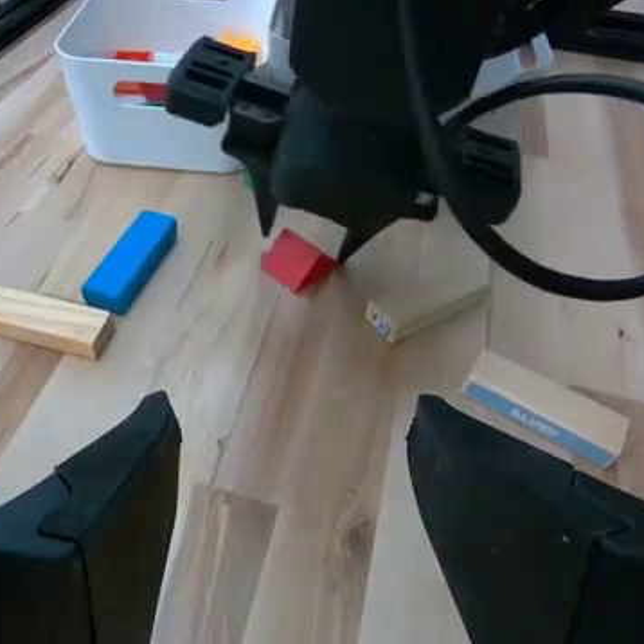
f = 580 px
Operator: In order to align with the tan bar seen at column 425, row 313, should the arm translate left or right?
Robot: Right
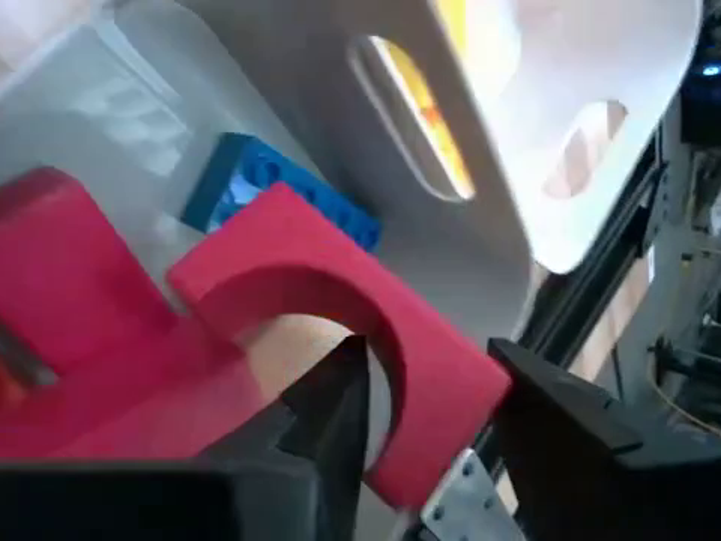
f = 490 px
Operator: In order to align with the blue block seen at column 233, row 163, should the arm translate left or right?
Robot: Left
